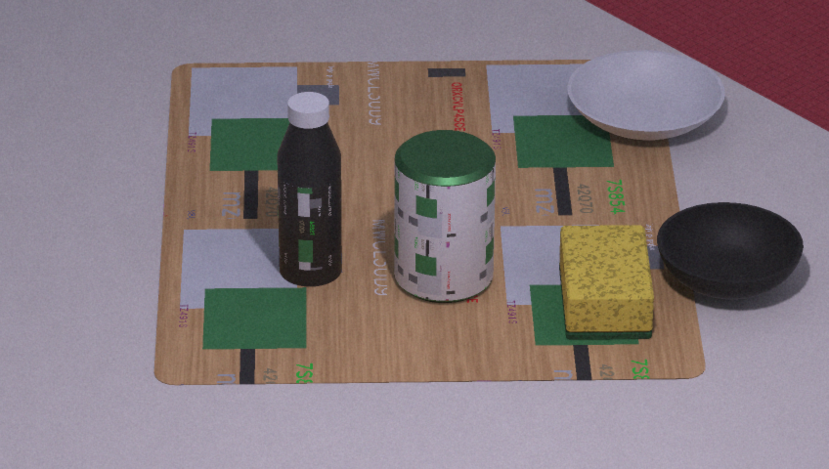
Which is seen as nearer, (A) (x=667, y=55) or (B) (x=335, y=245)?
(B) (x=335, y=245)

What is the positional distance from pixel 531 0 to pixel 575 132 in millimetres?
216

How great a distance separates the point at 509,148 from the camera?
2.776 m

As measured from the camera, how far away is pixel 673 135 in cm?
276.1

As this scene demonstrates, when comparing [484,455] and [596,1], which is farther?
[596,1]

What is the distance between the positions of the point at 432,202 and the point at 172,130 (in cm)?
33.2

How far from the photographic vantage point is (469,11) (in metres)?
2.959

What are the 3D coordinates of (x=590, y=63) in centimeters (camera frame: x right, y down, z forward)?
(14.3, -13.8, 283.4)

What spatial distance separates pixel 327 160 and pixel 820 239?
15.49 inches

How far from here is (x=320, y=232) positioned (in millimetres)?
2586

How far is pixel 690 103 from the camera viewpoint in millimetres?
2822

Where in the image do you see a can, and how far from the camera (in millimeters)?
(444, 216), 2547 millimeters

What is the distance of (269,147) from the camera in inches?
109.26

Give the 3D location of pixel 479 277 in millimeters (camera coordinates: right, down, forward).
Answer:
(48, 32, 2590)

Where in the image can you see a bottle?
[309, 194]

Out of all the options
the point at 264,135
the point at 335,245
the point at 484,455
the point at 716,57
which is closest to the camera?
the point at 484,455

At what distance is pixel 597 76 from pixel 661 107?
59mm

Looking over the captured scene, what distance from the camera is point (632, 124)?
2.799 metres

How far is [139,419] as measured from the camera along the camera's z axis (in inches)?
97.37
